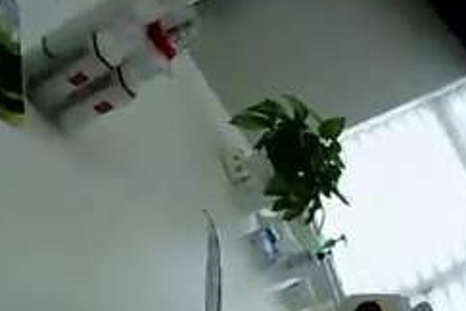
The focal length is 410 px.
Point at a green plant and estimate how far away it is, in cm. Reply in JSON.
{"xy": [298, 141], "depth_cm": 109.9}
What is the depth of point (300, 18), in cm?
294.6
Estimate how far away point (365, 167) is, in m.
2.50
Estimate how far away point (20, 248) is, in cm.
25.2
